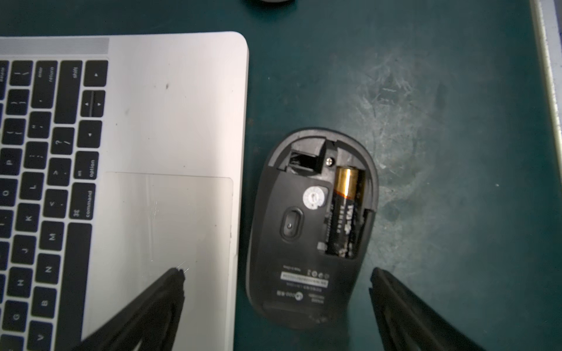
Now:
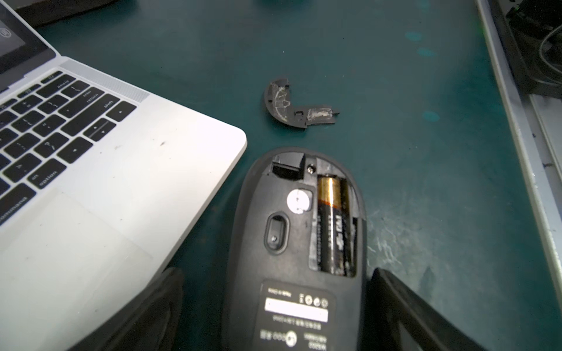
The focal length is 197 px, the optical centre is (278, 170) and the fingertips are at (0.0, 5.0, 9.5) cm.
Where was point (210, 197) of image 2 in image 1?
[244, 114]
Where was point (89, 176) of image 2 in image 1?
[125, 148]
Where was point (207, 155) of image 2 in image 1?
[218, 76]
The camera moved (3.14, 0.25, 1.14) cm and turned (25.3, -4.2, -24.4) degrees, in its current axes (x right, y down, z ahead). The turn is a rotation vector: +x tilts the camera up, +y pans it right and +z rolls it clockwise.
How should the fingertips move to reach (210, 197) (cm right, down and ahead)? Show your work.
Same point in image 1: (244, 114)
Lens distortion: small
Without the rotation = (244, 114) rotated by (-25.3, 4.2, 24.4) degrees = (266, 195)
Shift in x = 266 − 210 = 56 px
Pixels from centre = 266 − 278 = -12 px
Depth = (focal length × move right − pixels from centre × move ahead) ÷ shift = (197 × 3.14 − (-12) × 1.14) ÷ 56 = (618.58 − (-13.68)) ÷ 56 = 632.26 ÷ 56 = 11.3 cm
Right of the camera = (x − centre x) × depth ÷ focal length = (210 − 278) × 11.3 ÷ 197 = -3.9 cm
Down from the camera = (y − centre y) × depth ÷ focal length = (197 − 170) × 11.3 ÷ 197 = 1.5 cm
From the fingertips = (right, down, depth) − fingertips = (-3.9, 1.5, 11.3) − (0.0, 5.0, 9.5) = (-3.9, -3.5, 1.8) cm
Between the fingers? no
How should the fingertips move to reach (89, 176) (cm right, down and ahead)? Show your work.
Same point in image 1: (125, 148)
Lens distortion: small
Without the rotation = (125, 148) rotated by (-25.3, 4.2, 24.4) degrees = (153, 177)
Shift in x = 153 − 89 = 64 px
Pixels from centre = 153 − 278 = -125 px
Depth = (focal length × move right − pixels from centre × move ahead) ÷ shift = (197 × 3.14 − (-125) × 1.14) ÷ 64 = (618.58 − (-142.5)) ÷ 64 = 761.08 ÷ 64 = 11.9 cm
Right of the camera = (x − centre x) × depth ÷ focal length = (89 − 278) × 11.9 ÷ 197 = -11.4 cm
Down from the camera = (y − centre y) × depth ÷ focal length = (176 − 170) × 11.9 ÷ 197 = 0.4 cm
From the fingertips = (right, down, depth) − fingertips = (-11.4, 0.4, 11.9) − (0.0, 5.0, 9.5) = (-11.4, -4.6, 2.4) cm
Between the fingers? no
